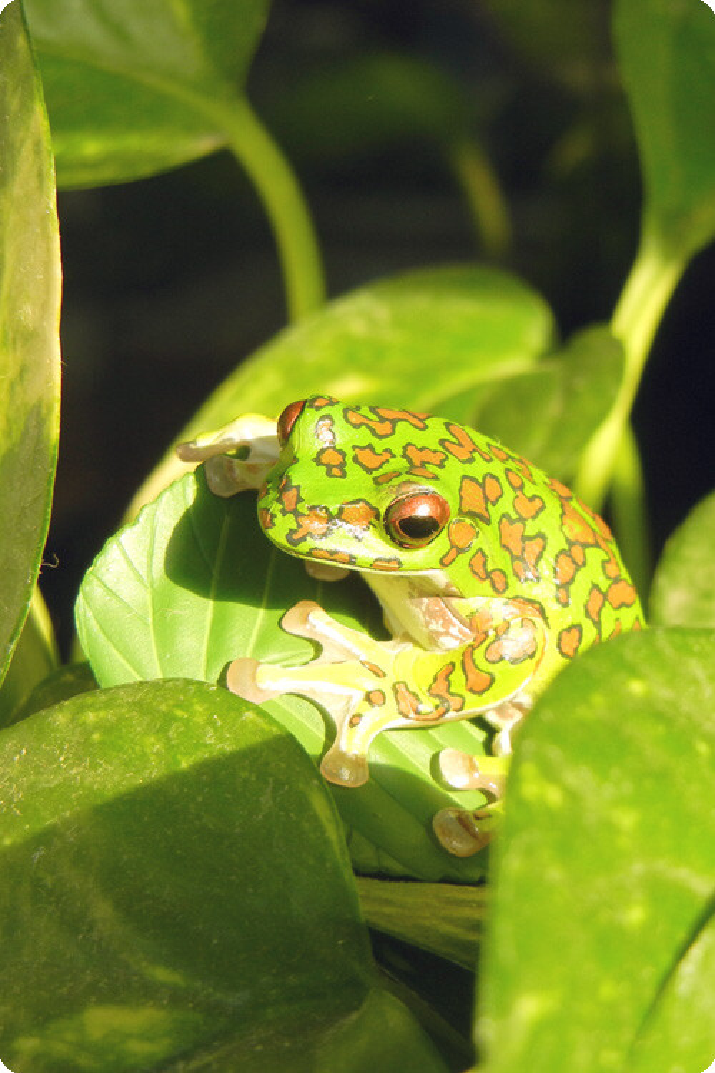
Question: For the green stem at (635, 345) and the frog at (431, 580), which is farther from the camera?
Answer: My answer is the green stem.

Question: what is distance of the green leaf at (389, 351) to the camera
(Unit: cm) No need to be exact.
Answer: Maybe 26 centimetres.

